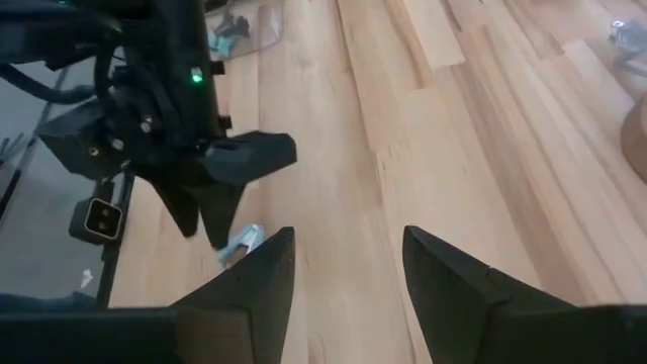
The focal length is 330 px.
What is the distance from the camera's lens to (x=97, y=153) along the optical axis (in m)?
0.188

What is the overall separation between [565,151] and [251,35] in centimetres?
47.1

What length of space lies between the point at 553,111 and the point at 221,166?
1.097 ft

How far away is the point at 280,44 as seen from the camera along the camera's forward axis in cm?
51.4

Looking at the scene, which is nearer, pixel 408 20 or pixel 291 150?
pixel 291 150

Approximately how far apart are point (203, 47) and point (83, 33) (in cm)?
7.2

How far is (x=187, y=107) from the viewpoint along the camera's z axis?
0.725ft

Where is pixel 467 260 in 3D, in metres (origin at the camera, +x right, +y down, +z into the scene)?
(0.035, 0.019, 0.079)

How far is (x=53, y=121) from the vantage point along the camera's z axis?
7.53 inches

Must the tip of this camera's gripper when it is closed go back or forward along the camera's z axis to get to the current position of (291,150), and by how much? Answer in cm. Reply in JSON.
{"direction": "forward", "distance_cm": 11.4}

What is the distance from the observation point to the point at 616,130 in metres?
0.307

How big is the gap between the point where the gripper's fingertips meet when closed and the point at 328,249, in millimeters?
231

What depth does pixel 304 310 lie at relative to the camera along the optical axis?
0.313 metres

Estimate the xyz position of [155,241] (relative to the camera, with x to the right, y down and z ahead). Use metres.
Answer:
(-0.205, 0.071, 0.404)

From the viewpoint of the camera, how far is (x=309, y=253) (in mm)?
339

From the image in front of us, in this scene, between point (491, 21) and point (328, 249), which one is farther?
point (491, 21)

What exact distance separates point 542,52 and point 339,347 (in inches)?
15.23

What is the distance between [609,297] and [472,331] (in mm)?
273

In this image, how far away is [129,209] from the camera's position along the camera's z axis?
1.447 ft

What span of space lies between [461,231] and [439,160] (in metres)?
0.080

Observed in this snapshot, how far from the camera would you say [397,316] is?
0.288 metres

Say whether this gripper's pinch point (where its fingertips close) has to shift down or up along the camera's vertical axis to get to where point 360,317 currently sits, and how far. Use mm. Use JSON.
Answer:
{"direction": "down", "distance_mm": 103}

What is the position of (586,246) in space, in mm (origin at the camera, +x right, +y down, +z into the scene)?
(222, 52, 271)

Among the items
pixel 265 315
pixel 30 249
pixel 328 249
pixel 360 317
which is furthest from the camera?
pixel 30 249

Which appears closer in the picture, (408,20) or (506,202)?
(506,202)

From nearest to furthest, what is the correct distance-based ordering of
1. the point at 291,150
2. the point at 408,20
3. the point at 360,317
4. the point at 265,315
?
1. the point at 265,315
2. the point at 291,150
3. the point at 360,317
4. the point at 408,20

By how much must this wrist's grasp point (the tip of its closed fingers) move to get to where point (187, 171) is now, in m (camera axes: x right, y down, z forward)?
(-0.104, -0.027, 0.121)
